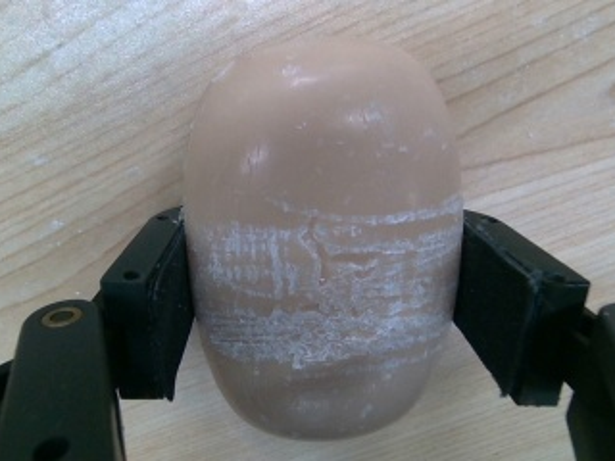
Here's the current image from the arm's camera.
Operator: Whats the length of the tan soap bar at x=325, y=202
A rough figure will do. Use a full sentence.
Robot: At its longest, the tan soap bar at x=325, y=202 measures roughly 0.07 m.
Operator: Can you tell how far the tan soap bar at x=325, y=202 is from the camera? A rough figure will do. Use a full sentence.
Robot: The tan soap bar at x=325, y=202 lies at roughly 0.06 m from the camera.
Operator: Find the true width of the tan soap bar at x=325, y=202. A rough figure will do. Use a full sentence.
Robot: The true width of the tan soap bar at x=325, y=202 is 0.05 m.
